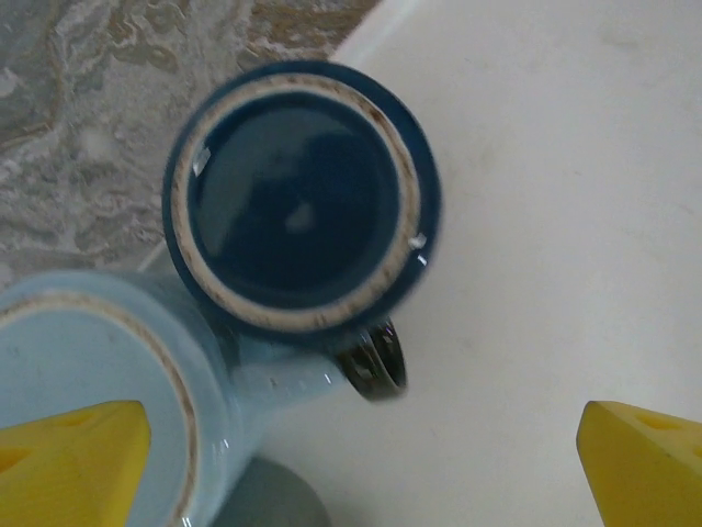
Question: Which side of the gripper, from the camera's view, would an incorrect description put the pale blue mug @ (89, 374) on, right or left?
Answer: right

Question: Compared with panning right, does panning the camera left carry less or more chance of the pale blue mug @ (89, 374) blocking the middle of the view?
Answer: more

